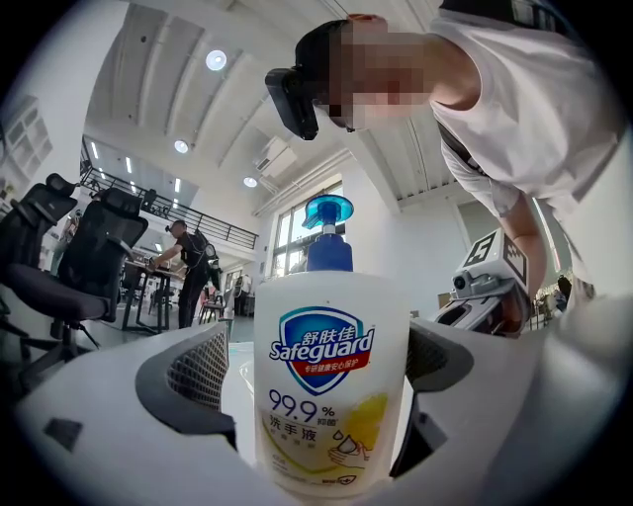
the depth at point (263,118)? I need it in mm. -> about 3792 millimetres
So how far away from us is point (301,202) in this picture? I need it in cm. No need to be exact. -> about 606 centimetres
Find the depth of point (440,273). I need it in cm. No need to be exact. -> about 211 centimetres
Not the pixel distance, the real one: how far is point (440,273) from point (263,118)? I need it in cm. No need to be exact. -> about 634 centimetres
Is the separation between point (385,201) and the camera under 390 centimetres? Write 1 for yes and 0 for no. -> 1
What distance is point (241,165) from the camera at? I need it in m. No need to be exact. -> about 5.61 metres
